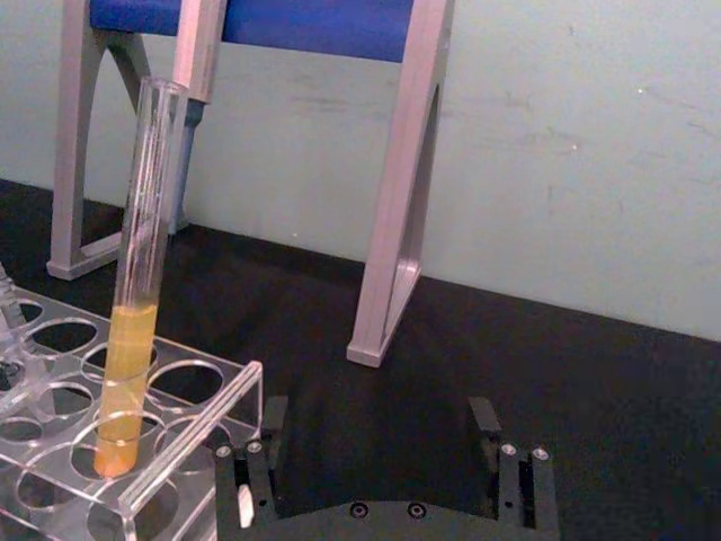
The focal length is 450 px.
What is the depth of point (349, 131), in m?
0.44
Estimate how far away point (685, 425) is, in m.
0.30
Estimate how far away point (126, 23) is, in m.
0.34
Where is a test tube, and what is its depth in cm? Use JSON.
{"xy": [163, 98], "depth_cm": 16.4}
